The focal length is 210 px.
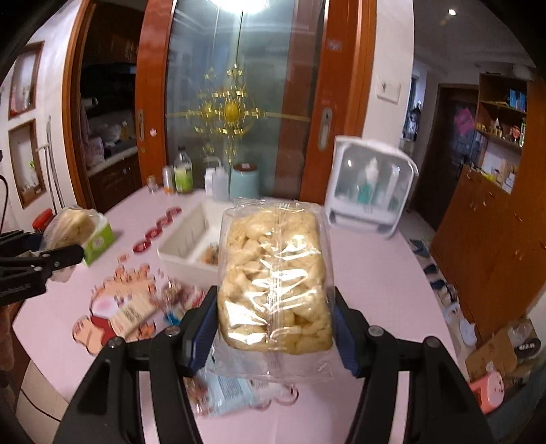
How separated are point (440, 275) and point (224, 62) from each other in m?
2.376

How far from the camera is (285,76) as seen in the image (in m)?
0.596

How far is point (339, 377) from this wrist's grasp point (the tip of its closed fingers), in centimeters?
29.3

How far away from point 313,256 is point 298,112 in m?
0.733

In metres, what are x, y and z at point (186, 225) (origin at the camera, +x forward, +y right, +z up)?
(0.502, -0.222, 0.026)

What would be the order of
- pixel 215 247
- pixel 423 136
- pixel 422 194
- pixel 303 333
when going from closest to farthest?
pixel 303 333
pixel 215 247
pixel 423 136
pixel 422 194

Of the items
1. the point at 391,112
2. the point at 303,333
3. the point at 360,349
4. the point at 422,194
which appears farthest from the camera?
the point at 422,194

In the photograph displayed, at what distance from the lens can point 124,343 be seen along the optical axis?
61 mm

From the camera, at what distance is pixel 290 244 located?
0.362 ft

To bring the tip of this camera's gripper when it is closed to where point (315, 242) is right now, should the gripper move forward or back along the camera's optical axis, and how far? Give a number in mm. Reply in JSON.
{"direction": "back", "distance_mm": 19}

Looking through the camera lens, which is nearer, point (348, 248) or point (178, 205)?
point (348, 248)

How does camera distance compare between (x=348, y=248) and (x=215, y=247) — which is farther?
(x=348, y=248)

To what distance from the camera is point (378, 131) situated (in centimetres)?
62.6

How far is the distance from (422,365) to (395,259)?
62.4cm

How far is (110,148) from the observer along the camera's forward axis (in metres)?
1.233

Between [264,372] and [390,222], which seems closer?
[264,372]

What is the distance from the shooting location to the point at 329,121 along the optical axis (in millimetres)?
655

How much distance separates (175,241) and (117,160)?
1.491 m

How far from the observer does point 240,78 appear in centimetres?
60.8

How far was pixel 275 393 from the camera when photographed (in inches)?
9.98

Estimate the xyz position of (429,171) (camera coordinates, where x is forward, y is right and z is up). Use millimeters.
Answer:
(2447, 2394, 974)

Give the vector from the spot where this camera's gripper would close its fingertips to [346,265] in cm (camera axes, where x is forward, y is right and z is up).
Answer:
(41.0, 19.8, -4.7)

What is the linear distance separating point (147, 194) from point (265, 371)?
912 millimetres

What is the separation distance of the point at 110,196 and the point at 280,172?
1.422 meters

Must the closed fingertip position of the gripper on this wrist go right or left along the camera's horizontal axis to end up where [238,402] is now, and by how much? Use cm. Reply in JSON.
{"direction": "left", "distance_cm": 5.2}

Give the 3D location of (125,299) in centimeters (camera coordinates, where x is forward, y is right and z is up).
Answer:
(36.6, -33.5, -14.4)

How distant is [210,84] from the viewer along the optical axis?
623 millimetres
